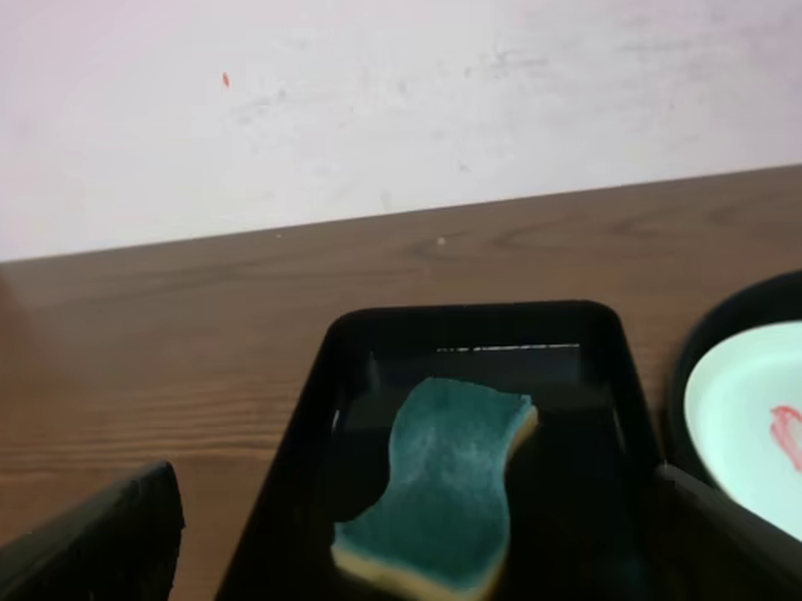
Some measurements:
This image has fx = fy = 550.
Input: What's the along-axis gap between the gripper tips and the green sponge? A rough figure will do. Use a full sentence.
Output: Only counting the approach direction, the green sponge is forward of the fingertip plane by 92 mm.
Input: Which horizontal and vertical shift centers the end effector on the green sponge? A rough figure will do. Use a full sentence.
Output: The alignment correction needed for the green sponge in the gripper frame is 7 mm to the right and 125 mm down.
Input: Which side of the fingers is the rectangular tray at (546, 350) on, and how far over? A rough figure will do. Use a full sentence.
Output: The side-to-side move that centers the gripper on the rectangular tray at (546, 350) is 92 mm to the right.
Input: What's the depth to the rectangular tray at (546, 350)? A rough figure will do. Use a full sentence.
Output: The distance between the lens and the rectangular tray at (546, 350) is 367 mm.
